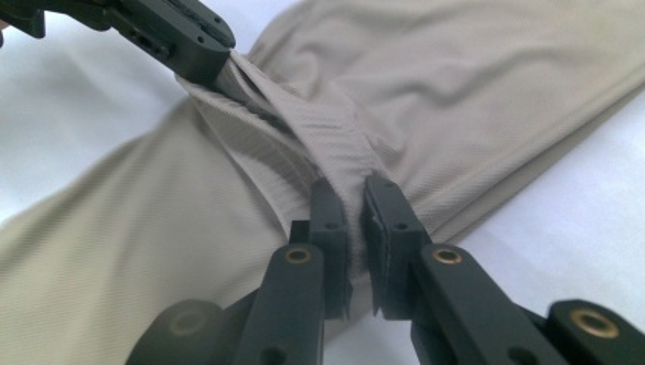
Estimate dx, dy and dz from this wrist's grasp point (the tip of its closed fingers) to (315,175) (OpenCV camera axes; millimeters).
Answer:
(-11, -9, 5)

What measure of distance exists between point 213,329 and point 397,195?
5.5 centimetres

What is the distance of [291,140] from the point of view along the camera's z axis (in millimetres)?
120

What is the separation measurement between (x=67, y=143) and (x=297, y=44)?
0.136 metres

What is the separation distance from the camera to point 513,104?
140mm

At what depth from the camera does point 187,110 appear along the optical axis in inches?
6.99

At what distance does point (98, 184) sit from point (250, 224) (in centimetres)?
9.3

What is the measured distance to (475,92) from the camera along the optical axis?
14.9cm

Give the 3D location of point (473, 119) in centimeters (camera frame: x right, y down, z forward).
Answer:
(6.4, -2.6, 13.8)

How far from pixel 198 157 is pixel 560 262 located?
15.5cm

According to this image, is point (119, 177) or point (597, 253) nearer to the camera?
point (597, 253)

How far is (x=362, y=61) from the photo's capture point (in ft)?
0.568

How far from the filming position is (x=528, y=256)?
12.1 centimetres

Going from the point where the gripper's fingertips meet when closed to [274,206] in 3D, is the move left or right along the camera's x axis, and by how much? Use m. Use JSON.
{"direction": "left", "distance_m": 0.026}

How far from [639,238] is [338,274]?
123 mm

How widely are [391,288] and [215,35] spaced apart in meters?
0.120

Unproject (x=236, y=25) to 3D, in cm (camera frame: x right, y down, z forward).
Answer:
(-5.4, -9.8, 20.6)

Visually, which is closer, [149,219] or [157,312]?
[157,312]

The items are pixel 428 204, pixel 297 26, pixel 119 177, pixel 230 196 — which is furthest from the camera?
pixel 297 26

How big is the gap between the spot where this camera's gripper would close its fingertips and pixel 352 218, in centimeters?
2.2

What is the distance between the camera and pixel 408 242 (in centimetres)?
7.1

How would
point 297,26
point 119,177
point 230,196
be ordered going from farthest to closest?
point 297,26
point 119,177
point 230,196

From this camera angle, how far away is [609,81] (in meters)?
0.140

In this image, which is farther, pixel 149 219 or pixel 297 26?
pixel 297 26

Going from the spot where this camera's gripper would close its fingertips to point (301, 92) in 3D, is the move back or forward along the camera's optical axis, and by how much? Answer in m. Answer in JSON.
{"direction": "forward", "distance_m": 0.050}

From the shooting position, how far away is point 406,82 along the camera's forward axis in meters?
0.157

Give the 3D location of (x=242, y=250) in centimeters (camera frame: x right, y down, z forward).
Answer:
(-2.9, 2.5, 11.9)
